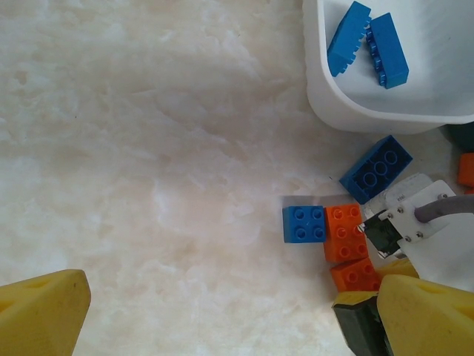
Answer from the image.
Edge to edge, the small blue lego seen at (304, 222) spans 3.5 centimeters.
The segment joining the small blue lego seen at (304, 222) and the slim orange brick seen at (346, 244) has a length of 4.2 centimeters.
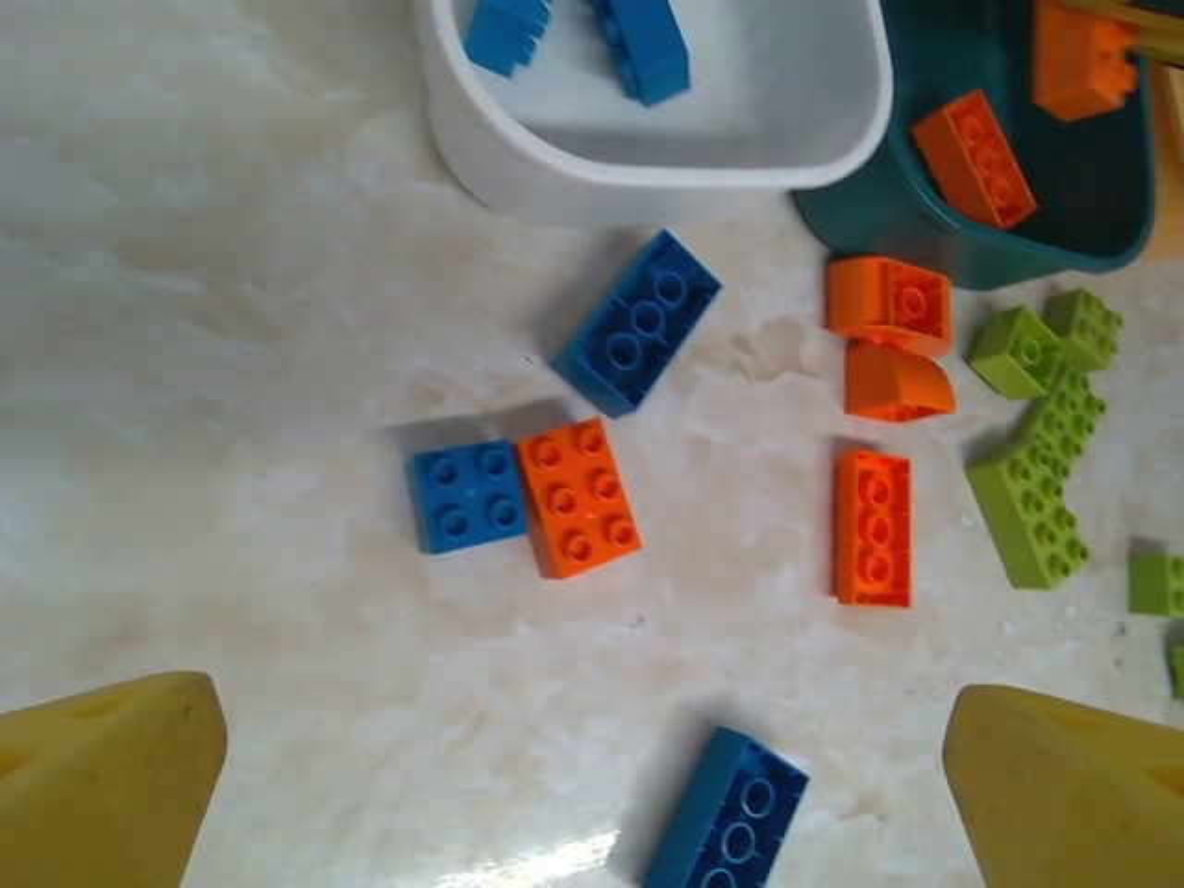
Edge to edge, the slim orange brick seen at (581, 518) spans 3.2 centimeters.
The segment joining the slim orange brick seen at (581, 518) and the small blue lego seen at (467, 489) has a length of 3.9 centimeters.
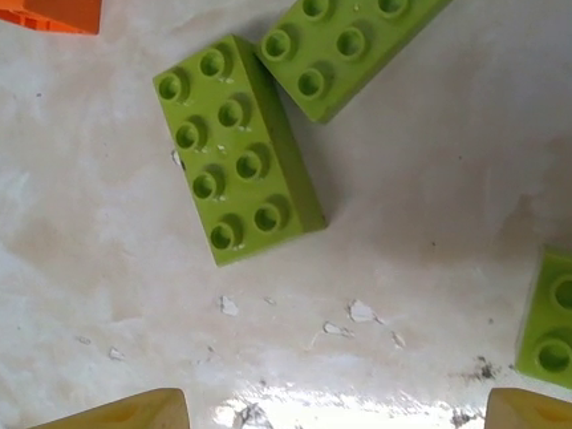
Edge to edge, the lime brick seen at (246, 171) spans 3.5 centimeters.
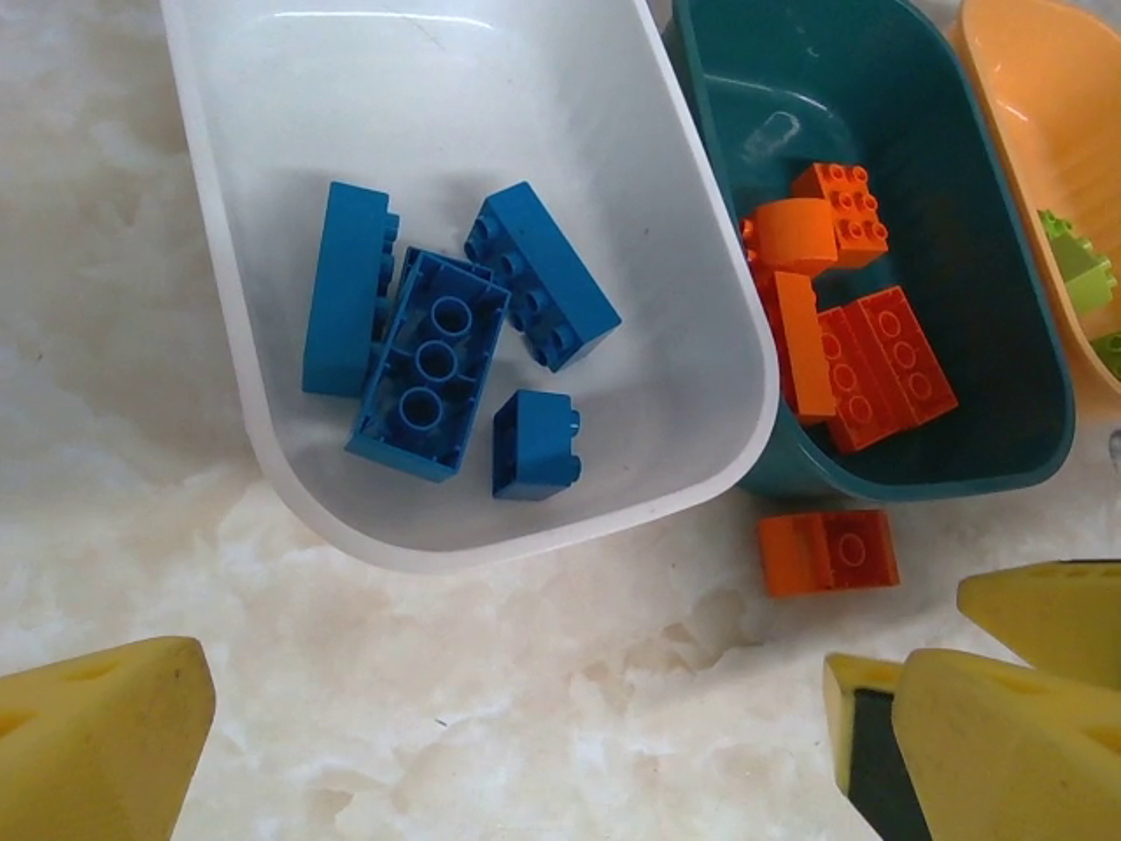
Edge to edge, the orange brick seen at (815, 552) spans 3.0 centimeters.
